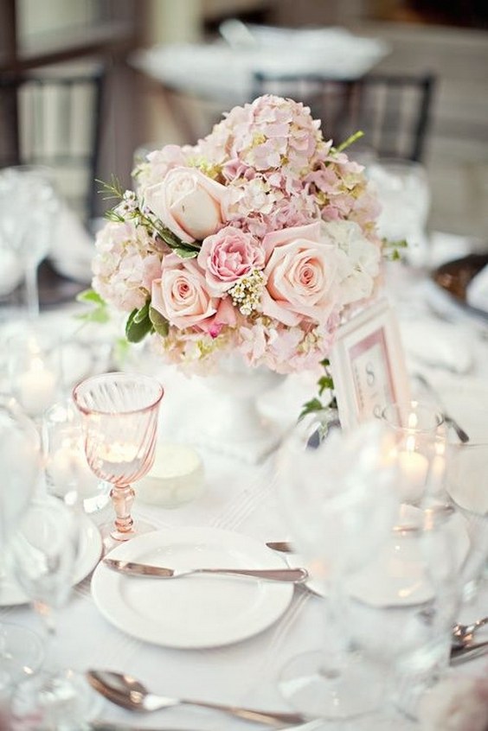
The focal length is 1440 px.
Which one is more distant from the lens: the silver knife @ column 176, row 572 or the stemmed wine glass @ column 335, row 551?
silver knife

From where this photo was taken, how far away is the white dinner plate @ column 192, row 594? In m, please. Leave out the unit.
1.24

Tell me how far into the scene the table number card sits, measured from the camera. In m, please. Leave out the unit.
1.43

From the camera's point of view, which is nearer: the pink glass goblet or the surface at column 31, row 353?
pink glass goblet

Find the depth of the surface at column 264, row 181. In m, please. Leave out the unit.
1.33

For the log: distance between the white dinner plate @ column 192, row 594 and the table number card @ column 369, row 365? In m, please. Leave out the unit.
0.32

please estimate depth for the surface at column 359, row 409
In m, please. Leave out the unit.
1.40

